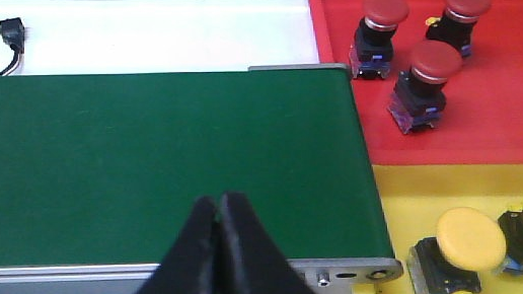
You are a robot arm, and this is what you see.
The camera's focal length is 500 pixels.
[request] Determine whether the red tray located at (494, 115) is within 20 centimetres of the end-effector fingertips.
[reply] No
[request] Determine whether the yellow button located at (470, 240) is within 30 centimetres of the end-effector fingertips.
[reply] Yes
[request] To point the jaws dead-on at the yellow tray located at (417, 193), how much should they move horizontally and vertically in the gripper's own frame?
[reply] Right 14.8 centimetres / down 13.2 centimetres
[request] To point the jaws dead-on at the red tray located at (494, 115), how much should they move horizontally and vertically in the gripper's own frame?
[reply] Right 23.3 centimetres / down 9.5 centimetres
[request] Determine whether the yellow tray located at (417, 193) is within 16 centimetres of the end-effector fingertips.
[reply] No
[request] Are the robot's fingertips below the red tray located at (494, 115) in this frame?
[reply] Yes
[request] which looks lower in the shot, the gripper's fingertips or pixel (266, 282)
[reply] Pixel (266, 282)
